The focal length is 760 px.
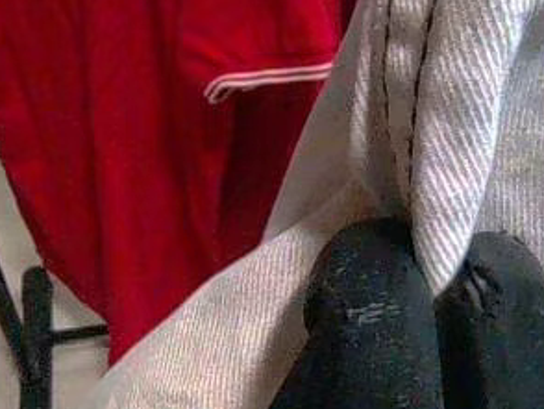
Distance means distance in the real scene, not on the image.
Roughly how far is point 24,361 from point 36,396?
0.151 feet

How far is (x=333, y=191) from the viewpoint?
0.11 m

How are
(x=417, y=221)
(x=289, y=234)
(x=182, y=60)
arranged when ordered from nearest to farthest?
(x=417, y=221)
(x=289, y=234)
(x=182, y=60)

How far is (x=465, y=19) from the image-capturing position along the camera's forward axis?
73 mm

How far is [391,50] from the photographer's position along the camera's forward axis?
82 mm

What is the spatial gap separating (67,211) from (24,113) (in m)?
0.12

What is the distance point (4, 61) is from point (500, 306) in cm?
68.8

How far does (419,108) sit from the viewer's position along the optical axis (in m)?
0.08

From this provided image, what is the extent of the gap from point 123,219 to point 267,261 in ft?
1.97

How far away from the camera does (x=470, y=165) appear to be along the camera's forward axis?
0.249 ft

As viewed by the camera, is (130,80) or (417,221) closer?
(417,221)

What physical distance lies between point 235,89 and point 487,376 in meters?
0.49

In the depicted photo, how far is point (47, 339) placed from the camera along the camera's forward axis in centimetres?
99.7

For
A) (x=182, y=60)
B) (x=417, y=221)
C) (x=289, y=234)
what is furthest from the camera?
(x=182, y=60)

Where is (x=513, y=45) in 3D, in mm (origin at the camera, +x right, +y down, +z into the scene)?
(24, -16, 74)

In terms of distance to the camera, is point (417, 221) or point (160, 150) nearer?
point (417, 221)

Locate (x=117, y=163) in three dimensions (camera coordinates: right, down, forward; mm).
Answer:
(-128, -34, 654)

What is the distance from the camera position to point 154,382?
11.1 cm

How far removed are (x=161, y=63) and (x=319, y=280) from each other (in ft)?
1.70

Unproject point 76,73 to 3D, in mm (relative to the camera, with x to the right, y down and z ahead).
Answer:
(-159, -108, 643)

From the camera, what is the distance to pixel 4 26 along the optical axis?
2.174ft

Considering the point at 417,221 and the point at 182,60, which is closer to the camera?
the point at 417,221

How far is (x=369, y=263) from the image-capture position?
7.3 centimetres
